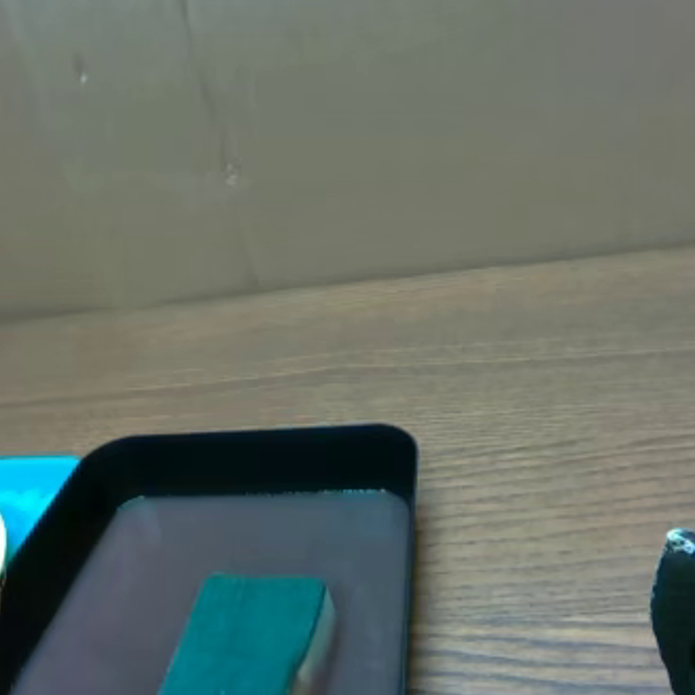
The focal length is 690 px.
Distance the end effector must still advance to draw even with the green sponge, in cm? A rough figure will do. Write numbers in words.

Twelve centimetres

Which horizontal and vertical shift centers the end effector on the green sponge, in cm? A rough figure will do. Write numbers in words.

Left: three centimetres / down: sixteen centimetres

